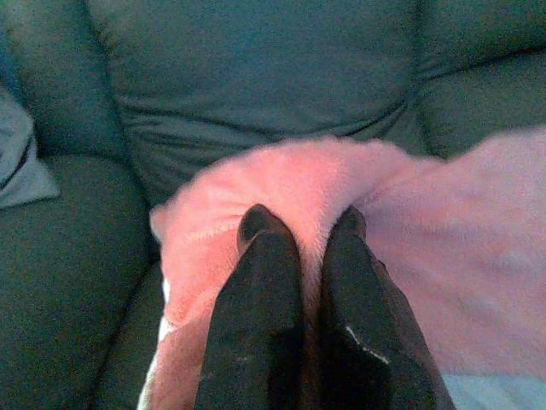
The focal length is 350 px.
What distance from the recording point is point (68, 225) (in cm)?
41.2

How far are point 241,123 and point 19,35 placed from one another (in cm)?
36.2

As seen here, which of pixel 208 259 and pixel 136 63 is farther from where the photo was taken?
pixel 136 63

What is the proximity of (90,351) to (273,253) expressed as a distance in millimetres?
351

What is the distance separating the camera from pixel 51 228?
15.60 inches

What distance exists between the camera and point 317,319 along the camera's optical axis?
0.069 m

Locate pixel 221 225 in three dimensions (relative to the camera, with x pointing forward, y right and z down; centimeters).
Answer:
(11.9, -1.9, 0.7)

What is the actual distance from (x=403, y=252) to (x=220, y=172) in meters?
0.075

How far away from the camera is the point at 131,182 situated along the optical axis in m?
0.547

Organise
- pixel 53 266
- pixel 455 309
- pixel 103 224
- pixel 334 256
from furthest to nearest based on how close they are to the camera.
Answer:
pixel 103 224 → pixel 53 266 → pixel 455 309 → pixel 334 256

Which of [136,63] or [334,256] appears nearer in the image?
[334,256]

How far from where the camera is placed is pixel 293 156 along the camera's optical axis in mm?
115

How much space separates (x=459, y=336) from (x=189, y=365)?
6.6 centimetres

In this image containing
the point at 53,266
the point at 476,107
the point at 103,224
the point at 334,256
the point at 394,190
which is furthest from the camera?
the point at 476,107

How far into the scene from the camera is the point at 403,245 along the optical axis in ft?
0.350

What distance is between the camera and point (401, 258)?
0.340ft

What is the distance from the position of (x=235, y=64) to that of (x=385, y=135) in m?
0.262

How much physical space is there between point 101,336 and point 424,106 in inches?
23.06

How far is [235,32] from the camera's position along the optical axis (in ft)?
1.510

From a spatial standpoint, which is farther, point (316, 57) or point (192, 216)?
point (316, 57)

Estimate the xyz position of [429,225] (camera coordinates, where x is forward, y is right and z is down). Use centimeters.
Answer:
(11.4, 5.1, 0.7)

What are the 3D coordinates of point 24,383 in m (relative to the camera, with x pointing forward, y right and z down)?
(0.270, -0.199, 0.140)

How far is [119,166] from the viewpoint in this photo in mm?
559
